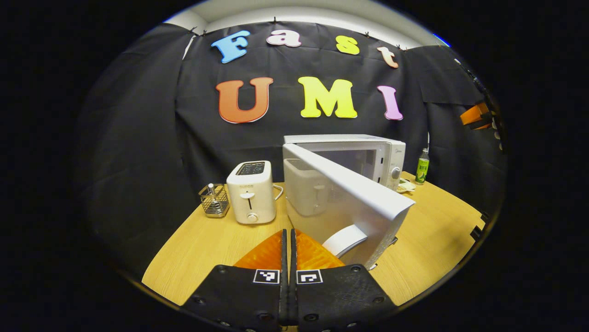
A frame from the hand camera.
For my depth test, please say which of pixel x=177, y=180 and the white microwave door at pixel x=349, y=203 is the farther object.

pixel x=177, y=180

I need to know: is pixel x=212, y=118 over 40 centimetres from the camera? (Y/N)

Y

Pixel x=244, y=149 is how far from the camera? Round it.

69 centimetres

